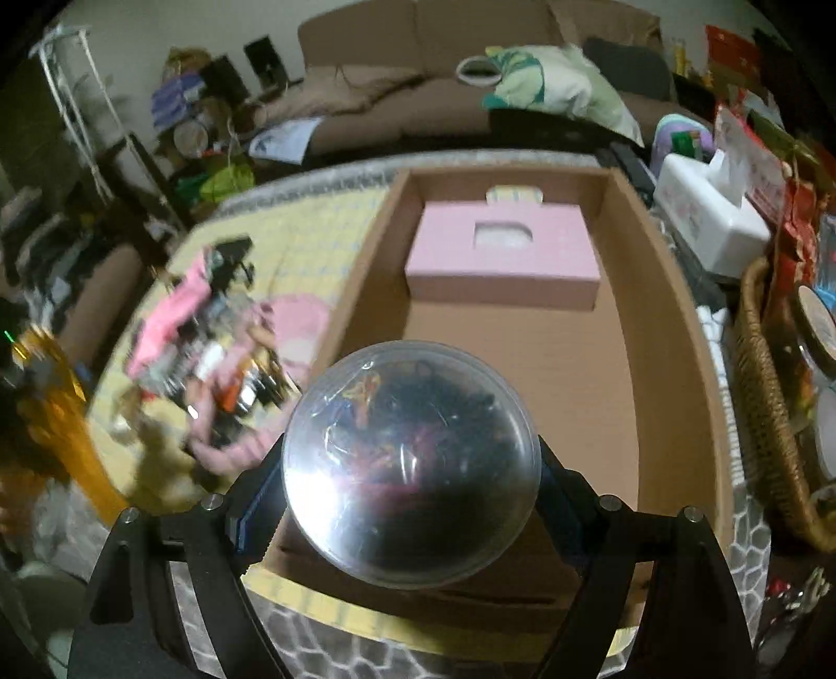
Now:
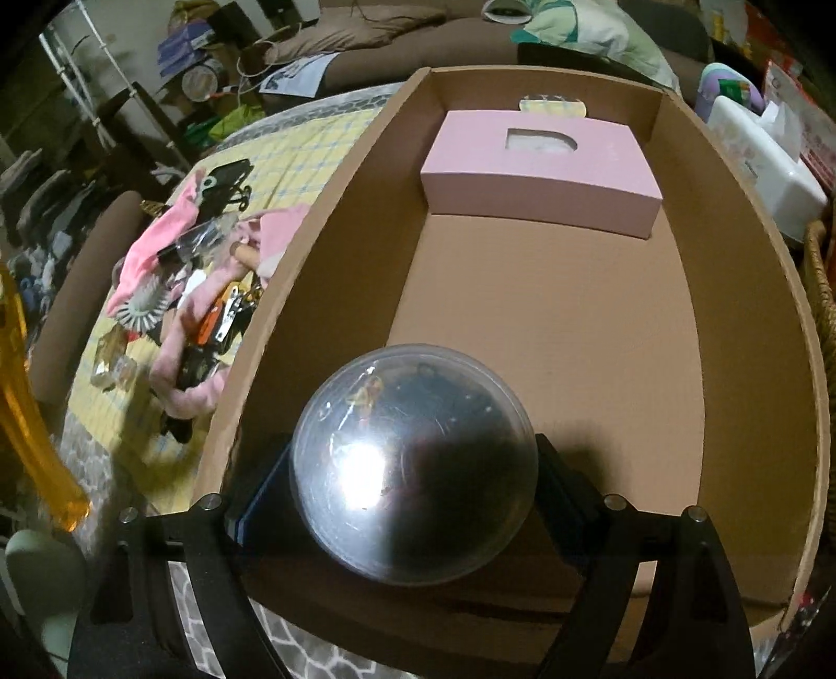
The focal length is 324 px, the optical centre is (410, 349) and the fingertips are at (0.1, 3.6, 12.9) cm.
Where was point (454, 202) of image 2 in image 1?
[432, 292]
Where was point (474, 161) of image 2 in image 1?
[448, 258]
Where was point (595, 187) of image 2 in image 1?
[546, 276]
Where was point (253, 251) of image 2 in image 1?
[269, 334]
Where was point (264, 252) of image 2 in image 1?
[279, 335]
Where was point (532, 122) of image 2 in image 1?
[496, 214]
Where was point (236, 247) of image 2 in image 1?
[252, 328]
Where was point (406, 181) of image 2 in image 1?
[396, 275]
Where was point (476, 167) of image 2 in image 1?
[450, 264]
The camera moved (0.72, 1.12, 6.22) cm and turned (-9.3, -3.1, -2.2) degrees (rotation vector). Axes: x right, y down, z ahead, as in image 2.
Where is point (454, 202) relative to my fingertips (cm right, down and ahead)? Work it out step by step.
Match in image 1: (432, 292)
Lens distortion: too large to triangulate
Depth by eye ≈ 21.9 cm
Right of the camera ≈ 3.3 cm
Down from the camera ≈ -10.8 cm
From the fingertips = (right, down, depth) − fingertips = (3.3, -10.8, 21.9) − (0.1, 3.6, 12.9) = (3.2, -14.4, 9.0) cm
Would closing now pinch that exact spot? no
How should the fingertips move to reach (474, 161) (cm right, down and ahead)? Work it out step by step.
Match in image 1: (448, 258)
Lens distortion: too large to triangulate
Depth by eye ≈ 19.6 cm
Right of the camera ≈ 4.5 cm
Down from the camera ≈ -13.1 cm
From the fingertips = (right, down, depth) − fingertips = (4.5, -13.1, 19.6) − (0.1, 3.6, 12.9) = (4.4, -16.7, 6.7) cm
Would closing now pinch that exact spot? no
